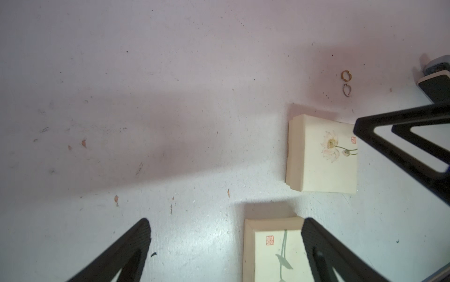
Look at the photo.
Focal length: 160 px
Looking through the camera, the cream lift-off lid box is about 0.19 meters away.
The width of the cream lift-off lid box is 0.09 meters.
